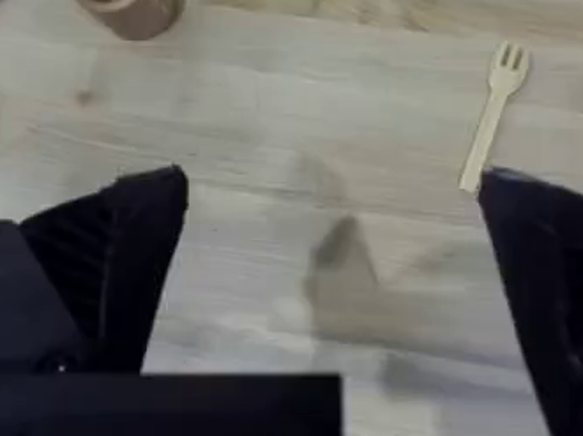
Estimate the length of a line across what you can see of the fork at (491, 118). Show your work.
True size ≈ 11.3 cm
Edge pixels: (467, 192), (516, 44)
Size in pixels = √((516 − 467)² + (192 − 44)²) = 156 px
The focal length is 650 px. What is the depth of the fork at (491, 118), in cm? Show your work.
Depth = focal length × true size ÷ size in pixels = 650 × 11.3 ÷ 156 = 47.1 cm
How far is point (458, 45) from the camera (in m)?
0.47
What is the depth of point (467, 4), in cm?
47.7
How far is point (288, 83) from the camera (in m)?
0.47
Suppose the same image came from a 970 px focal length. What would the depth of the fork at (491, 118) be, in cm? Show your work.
Depth = focal length × true size ÷ size in pixels = 970 × 11.3 ÷ 156 = 70.3 cm
